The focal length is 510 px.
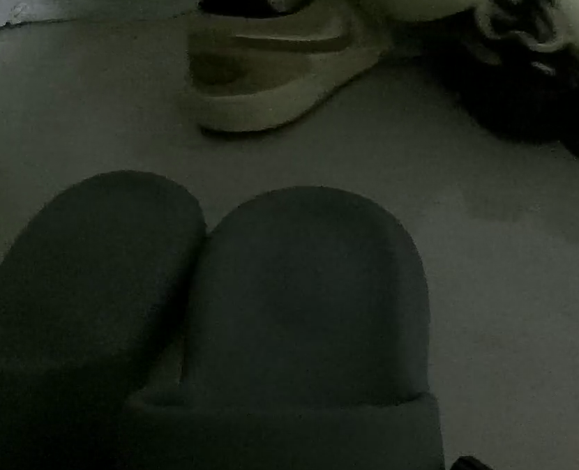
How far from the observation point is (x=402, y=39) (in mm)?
428

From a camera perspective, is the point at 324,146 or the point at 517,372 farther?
the point at 324,146

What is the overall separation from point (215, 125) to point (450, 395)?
23.0cm

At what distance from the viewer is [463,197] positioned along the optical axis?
11.89 inches

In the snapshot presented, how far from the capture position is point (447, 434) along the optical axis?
0.196 meters

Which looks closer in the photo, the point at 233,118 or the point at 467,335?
the point at 467,335

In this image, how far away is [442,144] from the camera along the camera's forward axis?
0.342 meters

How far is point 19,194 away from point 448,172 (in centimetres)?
28.9

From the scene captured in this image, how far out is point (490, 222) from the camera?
286 millimetres

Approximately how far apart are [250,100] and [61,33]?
0.391 meters

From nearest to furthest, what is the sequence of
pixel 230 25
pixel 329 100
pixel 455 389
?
pixel 455 389
pixel 230 25
pixel 329 100

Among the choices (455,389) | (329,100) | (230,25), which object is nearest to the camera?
(455,389)

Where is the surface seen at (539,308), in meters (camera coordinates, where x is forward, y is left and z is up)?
(0.241, -0.127, -0.033)

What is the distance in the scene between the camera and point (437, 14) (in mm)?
348

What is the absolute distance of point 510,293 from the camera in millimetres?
249

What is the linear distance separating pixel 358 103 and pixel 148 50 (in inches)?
9.27

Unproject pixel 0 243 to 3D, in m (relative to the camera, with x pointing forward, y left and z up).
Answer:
(0.296, 0.184, 0.002)

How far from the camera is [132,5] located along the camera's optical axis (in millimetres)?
573

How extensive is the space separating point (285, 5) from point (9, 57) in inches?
15.76

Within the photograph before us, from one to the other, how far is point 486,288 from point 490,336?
0.030 metres

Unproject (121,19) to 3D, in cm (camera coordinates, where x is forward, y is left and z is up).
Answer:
(57.6, 19.9, 27.1)

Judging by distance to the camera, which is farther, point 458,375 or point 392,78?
point 392,78

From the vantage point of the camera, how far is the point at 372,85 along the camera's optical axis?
0.403 m
